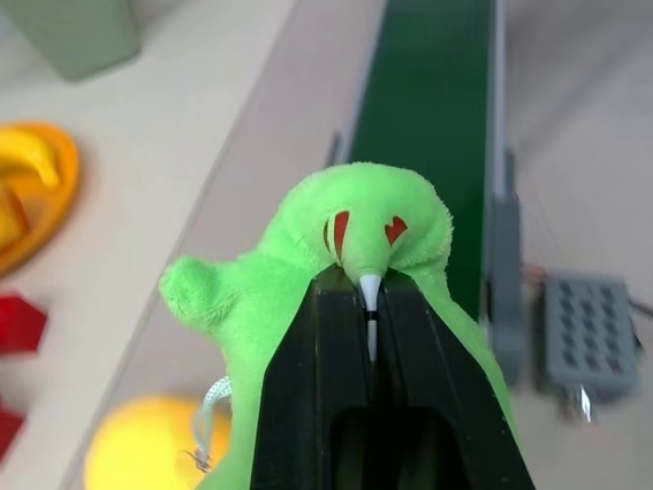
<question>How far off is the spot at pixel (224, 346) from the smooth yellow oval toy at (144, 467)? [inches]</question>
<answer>5.4 inches</answer>
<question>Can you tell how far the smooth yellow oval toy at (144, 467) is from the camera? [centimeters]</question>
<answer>20.5 centimeters</answer>
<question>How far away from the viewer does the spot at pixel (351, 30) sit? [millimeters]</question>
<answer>473 millimeters</answer>
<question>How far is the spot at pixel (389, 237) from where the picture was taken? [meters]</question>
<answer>0.092 meters</answer>
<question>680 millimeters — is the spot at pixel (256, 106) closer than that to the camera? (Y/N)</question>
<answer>Y</answer>
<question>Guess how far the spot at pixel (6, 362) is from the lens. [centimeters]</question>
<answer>30.1 centimeters</answer>
